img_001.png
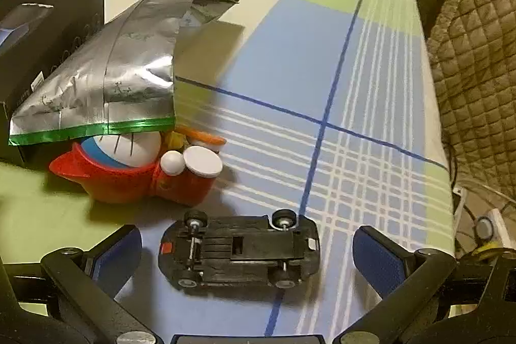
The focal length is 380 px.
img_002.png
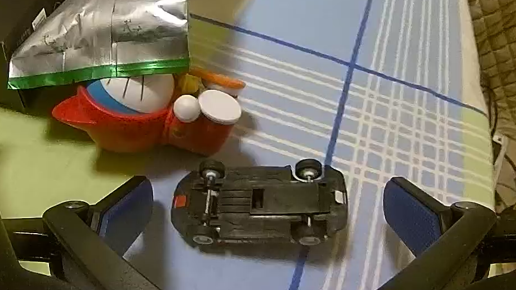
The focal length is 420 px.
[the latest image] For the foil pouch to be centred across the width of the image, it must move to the right.
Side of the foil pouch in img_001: left.
